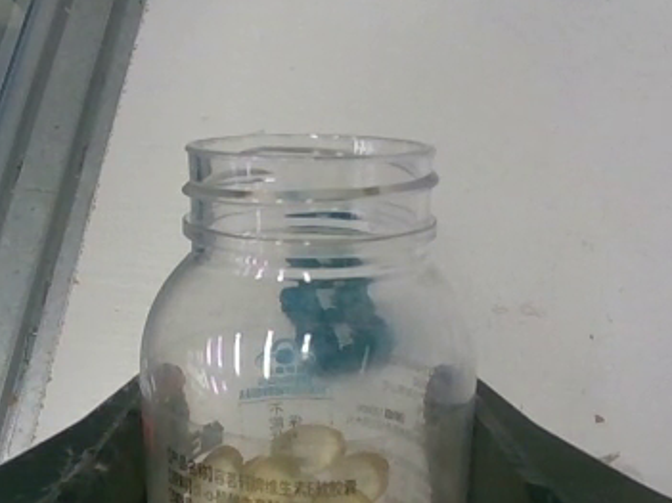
> Which is at less depth: the surface at (238, 102) or the surface at (364, 274)?
the surface at (364, 274)
> Of the surface at (69, 41) and the surface at (209, 366), which has the smaller depth?
the surface at (209, 366)
> Determine whether the surface at (519, 121) is located at a distance greater than 20 cm from the camera.
yes
> What is the Euclidean distance between the surface at (209, 366) and the surface at (519, 121)? I need it in centimetres. Round it.
roughly 29 cm
> What distance is the surface at (324, 163) from the camera at? I need it in centimetres. Round it.
roughly 9 cm
> Based on this photo, what's the distance between the surface at (154, 117) and the surface at (69, 41)? I need it in centimetres. Round it.
roughly 7 cm
